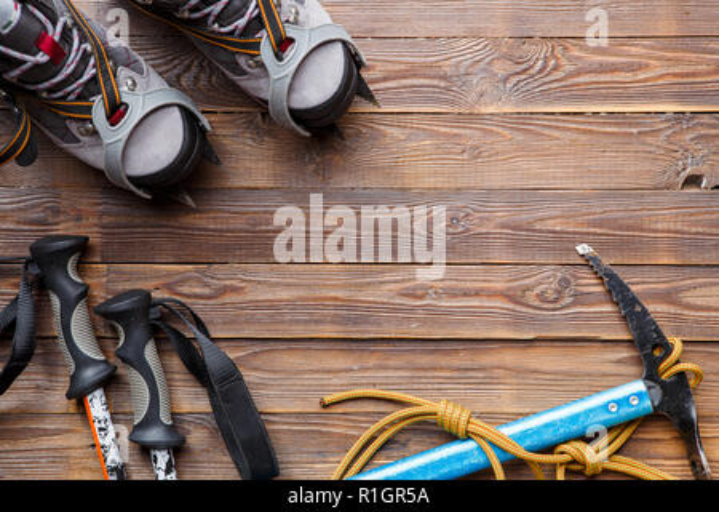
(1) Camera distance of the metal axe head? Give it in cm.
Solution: Roughly 100.5 centimetres.
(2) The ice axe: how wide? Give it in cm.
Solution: Roughly 25.5 centimetres.
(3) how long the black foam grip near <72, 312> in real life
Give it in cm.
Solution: Roughly 15.9 centimetres.
